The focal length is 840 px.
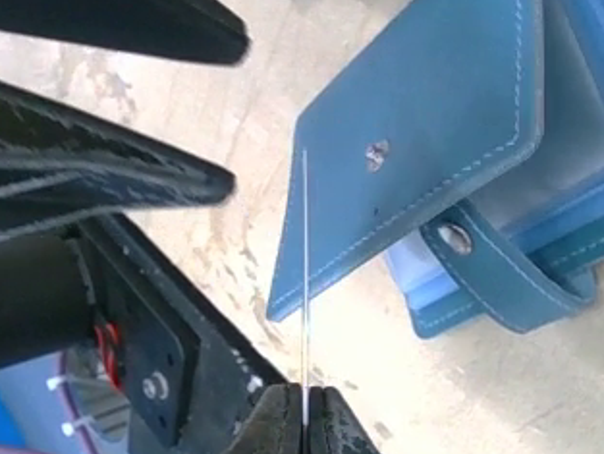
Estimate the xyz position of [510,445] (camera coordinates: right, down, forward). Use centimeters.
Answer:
(6.1, 6.3, 24.0)

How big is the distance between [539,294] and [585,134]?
0.037 metres

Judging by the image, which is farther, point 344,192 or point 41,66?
point 41,66

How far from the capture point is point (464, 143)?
0.537 ft

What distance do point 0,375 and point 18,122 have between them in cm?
52.4

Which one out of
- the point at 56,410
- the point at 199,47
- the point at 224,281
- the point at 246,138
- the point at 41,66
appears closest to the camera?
the point at 199,47

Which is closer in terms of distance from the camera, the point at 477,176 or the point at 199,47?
the point at 477,176

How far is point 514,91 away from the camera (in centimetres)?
15.4

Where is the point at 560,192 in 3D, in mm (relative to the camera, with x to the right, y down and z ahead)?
(58, -8, 187)

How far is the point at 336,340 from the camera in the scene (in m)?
0.296

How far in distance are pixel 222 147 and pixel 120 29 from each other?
14.3cm

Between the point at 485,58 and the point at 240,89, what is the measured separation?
0.505 feet

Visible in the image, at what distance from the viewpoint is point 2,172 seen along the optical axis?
15.8cm

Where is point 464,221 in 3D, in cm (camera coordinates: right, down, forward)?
(3.6, -0.1, 18.3)

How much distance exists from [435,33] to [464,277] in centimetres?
5.7

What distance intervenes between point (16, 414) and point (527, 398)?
47.9 cm

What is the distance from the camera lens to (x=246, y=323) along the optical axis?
344mm

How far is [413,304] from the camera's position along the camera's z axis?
0.790ft

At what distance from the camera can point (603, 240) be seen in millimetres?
185

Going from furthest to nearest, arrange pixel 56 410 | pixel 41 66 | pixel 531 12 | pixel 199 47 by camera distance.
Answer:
pixel 56 410
pixel 41 66
pixel 199 47
pixel 531 12

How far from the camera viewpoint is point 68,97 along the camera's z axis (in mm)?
438

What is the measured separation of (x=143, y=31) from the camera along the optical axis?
18.7cm

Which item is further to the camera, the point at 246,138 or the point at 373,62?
the point at 246,138
